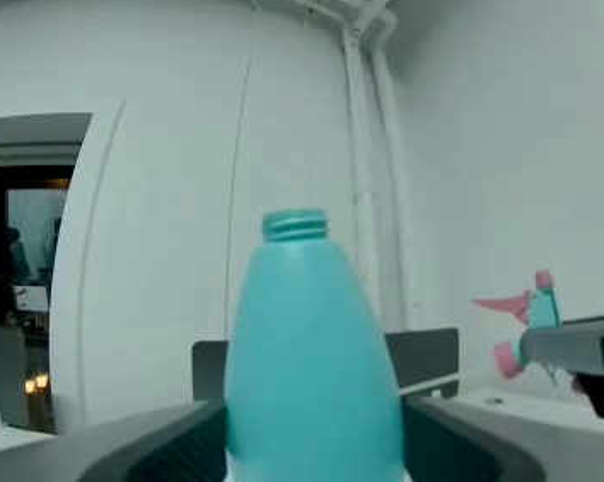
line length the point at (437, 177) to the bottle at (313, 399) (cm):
126.7
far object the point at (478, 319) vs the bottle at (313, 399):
point at (478, 319)
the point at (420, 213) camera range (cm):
112.5
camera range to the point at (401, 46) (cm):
148.8
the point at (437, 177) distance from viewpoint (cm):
112.0
